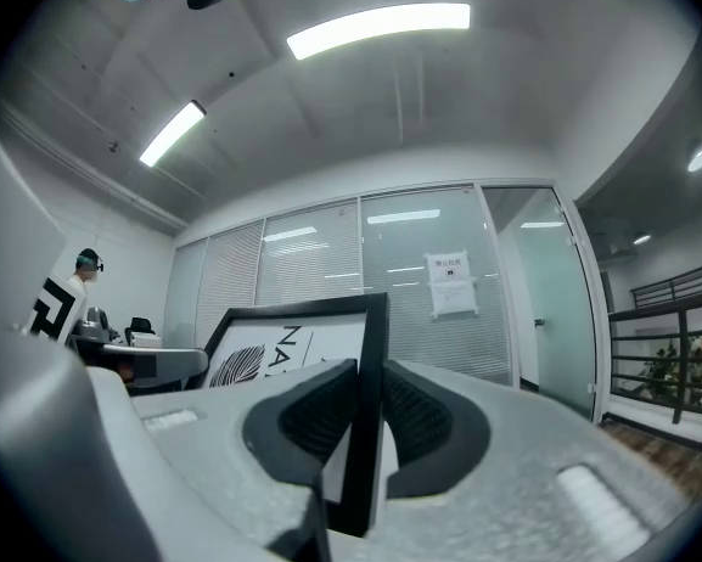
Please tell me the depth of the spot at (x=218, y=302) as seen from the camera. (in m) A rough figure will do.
1.95m
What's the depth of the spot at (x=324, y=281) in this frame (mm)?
1585mm
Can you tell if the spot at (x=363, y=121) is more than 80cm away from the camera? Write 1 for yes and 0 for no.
1
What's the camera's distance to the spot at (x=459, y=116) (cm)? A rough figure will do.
155cm
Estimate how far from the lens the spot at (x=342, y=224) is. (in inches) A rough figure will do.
66in
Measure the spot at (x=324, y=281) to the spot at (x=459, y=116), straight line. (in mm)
2570mm
